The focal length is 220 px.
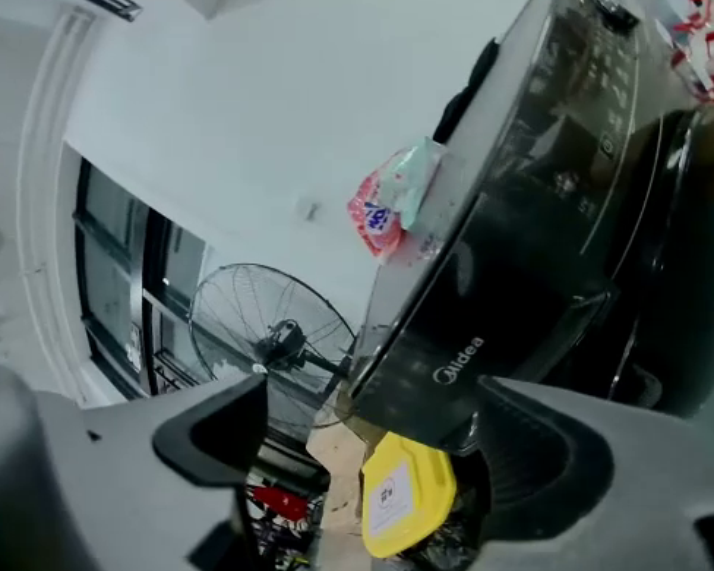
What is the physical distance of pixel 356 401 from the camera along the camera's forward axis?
0.197 m

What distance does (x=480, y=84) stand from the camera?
0.290 m

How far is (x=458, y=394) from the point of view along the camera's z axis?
17.0 cm

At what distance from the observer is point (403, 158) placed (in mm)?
347

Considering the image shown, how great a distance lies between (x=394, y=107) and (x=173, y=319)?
226.1 centimetres

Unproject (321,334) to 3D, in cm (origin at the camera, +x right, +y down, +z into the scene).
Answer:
(-19.6, 26.9, 119.1)

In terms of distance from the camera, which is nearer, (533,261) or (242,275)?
(533,261)

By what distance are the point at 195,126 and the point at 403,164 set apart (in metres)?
1.296

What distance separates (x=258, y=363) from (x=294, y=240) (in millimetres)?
560

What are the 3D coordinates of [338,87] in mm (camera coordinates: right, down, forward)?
(-91, -870, 762)

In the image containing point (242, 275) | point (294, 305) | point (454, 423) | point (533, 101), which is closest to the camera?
point (533, 101)

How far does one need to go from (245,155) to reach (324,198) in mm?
468

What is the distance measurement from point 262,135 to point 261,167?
157 mm

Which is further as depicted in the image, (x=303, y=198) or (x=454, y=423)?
(x=303, y=198)

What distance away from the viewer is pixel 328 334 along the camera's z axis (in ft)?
3.898

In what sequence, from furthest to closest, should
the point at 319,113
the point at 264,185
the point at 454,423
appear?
the point at 264,185, the point at 319,113, the point at 454,423

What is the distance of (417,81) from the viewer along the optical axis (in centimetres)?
71.0

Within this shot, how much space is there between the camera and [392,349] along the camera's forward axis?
0.168m

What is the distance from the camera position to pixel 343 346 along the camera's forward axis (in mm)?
1218

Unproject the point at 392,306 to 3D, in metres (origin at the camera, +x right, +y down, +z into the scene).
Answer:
(0.032, 0.019, 0.193)

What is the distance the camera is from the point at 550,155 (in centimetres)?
10.2

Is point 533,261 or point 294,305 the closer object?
point 533,261

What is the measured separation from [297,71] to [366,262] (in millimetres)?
977
